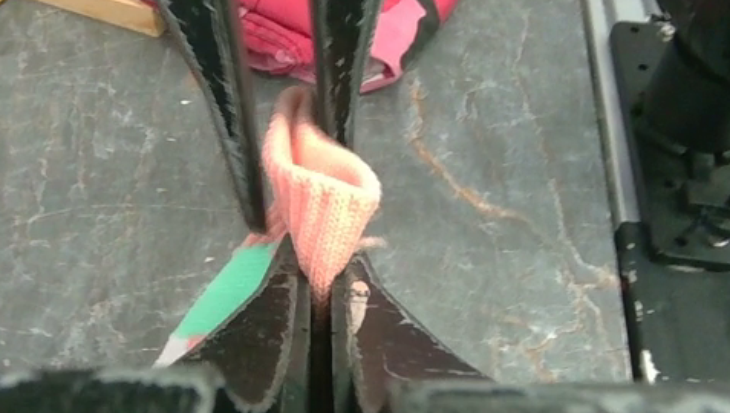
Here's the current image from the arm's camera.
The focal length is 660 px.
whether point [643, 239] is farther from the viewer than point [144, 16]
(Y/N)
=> N
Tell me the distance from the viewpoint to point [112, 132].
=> About 0.407 meters
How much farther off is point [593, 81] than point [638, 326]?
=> About 0.111 meters
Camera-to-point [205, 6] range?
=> About 0.131 meters
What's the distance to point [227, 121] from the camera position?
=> About 0.145 meters
